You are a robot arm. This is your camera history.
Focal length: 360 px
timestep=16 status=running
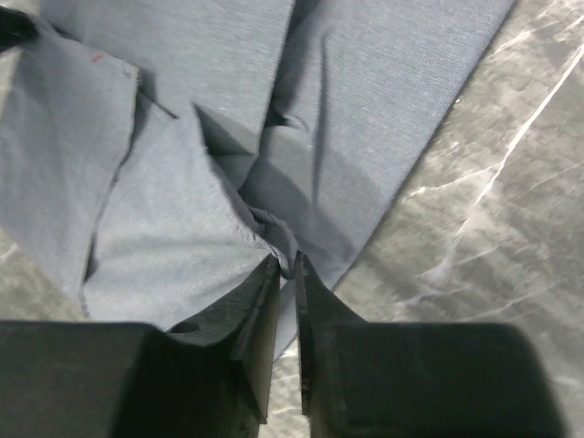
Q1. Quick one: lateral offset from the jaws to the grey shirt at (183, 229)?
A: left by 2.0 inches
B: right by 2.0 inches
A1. A

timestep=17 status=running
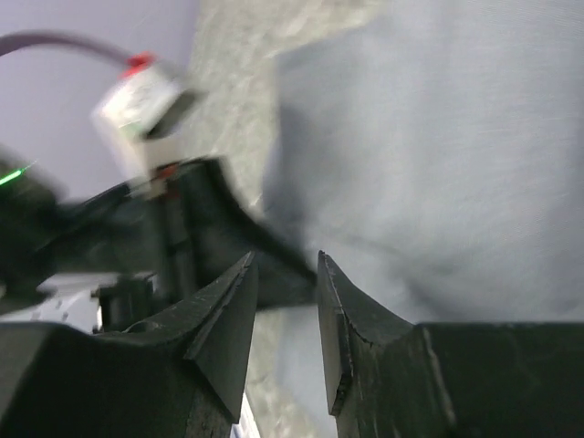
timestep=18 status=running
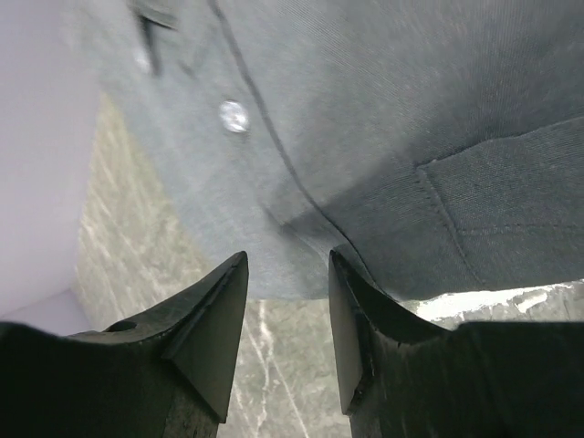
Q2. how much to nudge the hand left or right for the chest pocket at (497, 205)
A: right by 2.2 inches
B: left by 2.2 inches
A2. A

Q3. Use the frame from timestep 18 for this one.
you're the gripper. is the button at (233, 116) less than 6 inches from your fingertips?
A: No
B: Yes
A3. B

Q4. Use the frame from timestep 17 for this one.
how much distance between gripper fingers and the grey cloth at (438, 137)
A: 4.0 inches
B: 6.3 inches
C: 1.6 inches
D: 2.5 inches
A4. A

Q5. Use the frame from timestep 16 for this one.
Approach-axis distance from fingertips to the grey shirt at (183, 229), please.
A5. 1.0 inches

